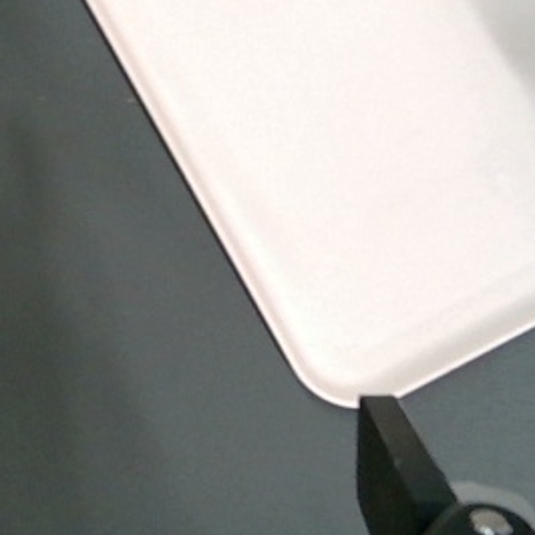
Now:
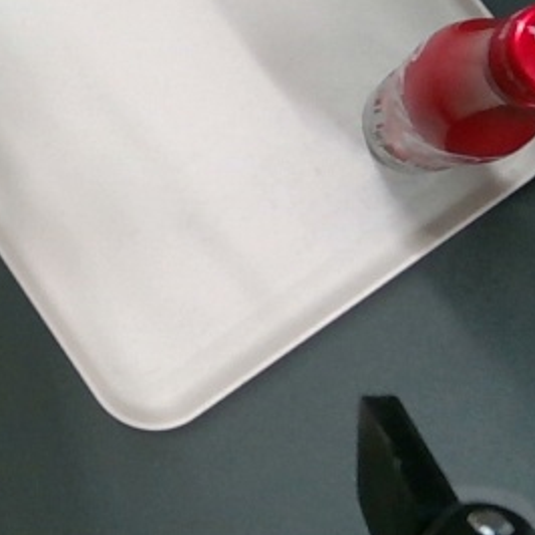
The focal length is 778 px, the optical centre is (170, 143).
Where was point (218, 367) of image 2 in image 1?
[417, 351]
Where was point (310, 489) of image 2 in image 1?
[500, 484]
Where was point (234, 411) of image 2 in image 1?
[429, 397]
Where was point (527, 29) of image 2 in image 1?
out of view
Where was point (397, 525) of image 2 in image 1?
on the gripper
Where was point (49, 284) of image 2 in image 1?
[249, 249]
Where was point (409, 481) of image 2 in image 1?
on the gripper
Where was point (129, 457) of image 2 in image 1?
[315, 431]
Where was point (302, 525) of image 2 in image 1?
hidden
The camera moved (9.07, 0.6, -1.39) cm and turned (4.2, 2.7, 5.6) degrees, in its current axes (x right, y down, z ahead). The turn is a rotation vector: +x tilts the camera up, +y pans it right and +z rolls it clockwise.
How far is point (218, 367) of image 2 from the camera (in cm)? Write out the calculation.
In image 1: (417, 351)
Lens distortion: small
Corrected for the turn = (417, 351) rotated by (-4.2, -2.7, -5.6) degrees = (404, 386)
Disparity in x = 404 - 218 = 186 px
Pixels from centre = 404 - 170 = 234 px
Depth = (focal length * move right - pixels from centre * move ahead) / disparity = (778 * 9.07 - 234 * (-1.39)) / 186 = (7056.46 - (-325.26)) / 186 = 7381.72 / 186 = 39.7 cm
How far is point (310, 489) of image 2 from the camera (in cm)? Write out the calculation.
In image 1: (500, 484)
Lens distortion: small
Corrected for the turn = (500, 484) rotated by (-4.2, -2.7, -5.6) degrees = (503, 513)
Disparity in x = 503 - 310 = 193 px
Pixels from centre = 503 - 170 = 333 px
Depth = (focal length * move right - pixels from centre * move ahead) / disparity = (778 * 9.07 - 333 * (-1.39)) / 193 = (7056.46 - (-462.87)) / 193 = 7519.33 / 193 = 39.0 cm
